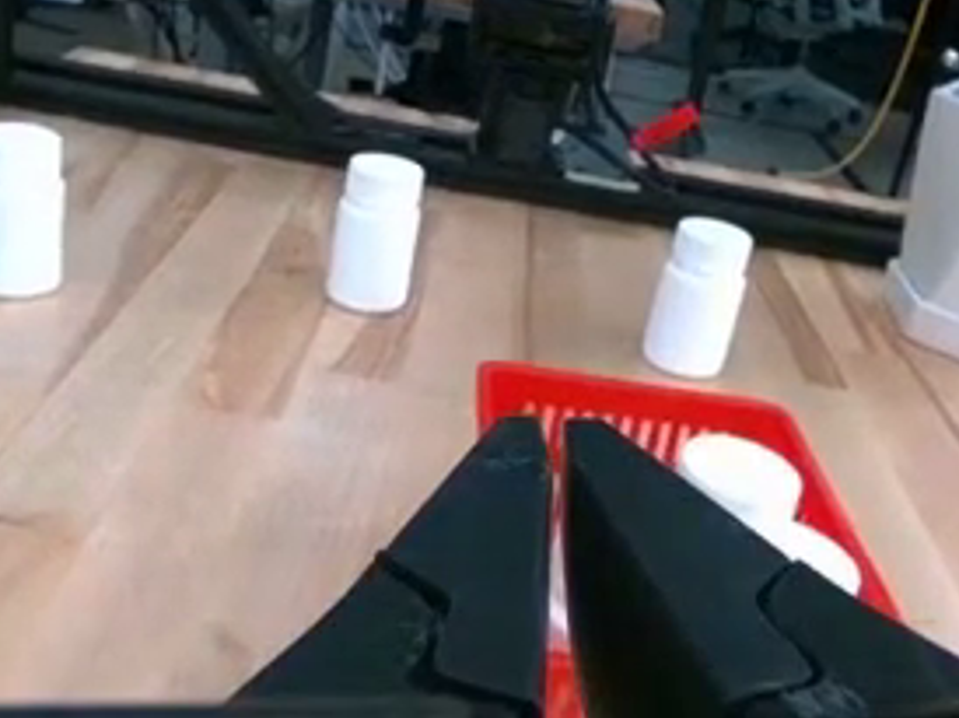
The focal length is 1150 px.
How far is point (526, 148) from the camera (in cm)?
75.3
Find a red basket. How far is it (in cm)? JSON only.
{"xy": [659, 415], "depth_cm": 39.6}
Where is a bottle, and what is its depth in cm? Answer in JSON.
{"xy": [12, 239], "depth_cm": 49.8}
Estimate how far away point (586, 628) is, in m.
0.091
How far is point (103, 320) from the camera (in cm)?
50.3
